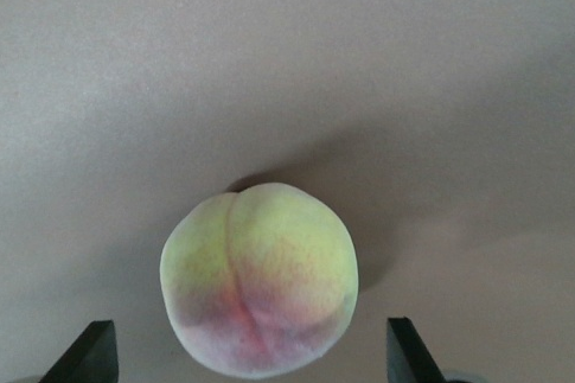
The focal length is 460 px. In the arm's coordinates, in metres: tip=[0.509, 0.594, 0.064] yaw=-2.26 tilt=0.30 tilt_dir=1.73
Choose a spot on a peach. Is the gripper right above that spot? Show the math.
Peach: pixel (260, 276)
Where the gripper would land: (252, 327)
Gap right in the image ≈ 0.003 m
Gap up in the image ≈ 0.020 m
Image right, in the arm's axes = (cos(yaw), sin(yaw)) = (cos(-2.26), sin(-2.26)) = (-0.636, -0.772)
Image up, in the arm's axes = (-sin(yaw), cos(yaw)) = (0.772, -0.636)
Move = gap right · image right + gap up · image up = 0.003 · (-0.636, -0.772) + 0.020 · (0.772, -0.636) = (0.014, -0.015) m
New position = tip + move = (0.509, 0.594) + (0.014, -0.015) = (0.523, 0.579) m
Distance to move = √(0.014² + (-0.015)²) = 0.021 m
Lined up (within 0.02 m)? 0.021 ≥ 0.02, so no
